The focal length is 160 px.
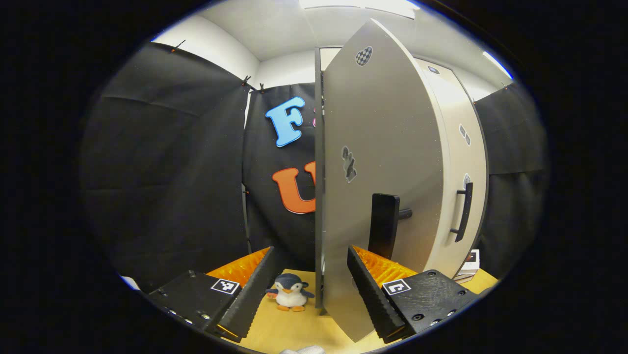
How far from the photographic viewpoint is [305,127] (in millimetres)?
726

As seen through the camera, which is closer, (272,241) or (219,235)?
(219,235)

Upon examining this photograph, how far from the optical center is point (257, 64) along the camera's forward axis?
1069 millimetres

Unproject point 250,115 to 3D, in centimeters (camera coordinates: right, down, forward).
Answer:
(-34.9, -39.4, 74.7)

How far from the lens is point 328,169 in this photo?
251mm

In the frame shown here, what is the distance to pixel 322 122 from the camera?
25.7 cm

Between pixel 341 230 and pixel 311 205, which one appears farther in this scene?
pixel 311 205

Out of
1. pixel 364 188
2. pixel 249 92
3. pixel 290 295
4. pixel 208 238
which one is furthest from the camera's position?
pixel 249 92

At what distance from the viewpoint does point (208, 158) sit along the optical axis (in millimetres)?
538

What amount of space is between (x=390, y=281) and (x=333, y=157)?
20.5 centimetres

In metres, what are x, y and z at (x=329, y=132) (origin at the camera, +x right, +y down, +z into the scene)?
(0.025, -0.086, 0.245)

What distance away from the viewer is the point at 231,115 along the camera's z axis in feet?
2.042

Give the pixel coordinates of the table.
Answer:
(294,329)

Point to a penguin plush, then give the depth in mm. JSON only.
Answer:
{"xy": [290, 291], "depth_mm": 341}

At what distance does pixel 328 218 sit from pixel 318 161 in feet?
0.360

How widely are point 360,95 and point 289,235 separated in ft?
2.421

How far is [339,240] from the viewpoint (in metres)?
0.223

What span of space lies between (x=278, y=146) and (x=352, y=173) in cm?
62.1

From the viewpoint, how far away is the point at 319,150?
0.844 feet
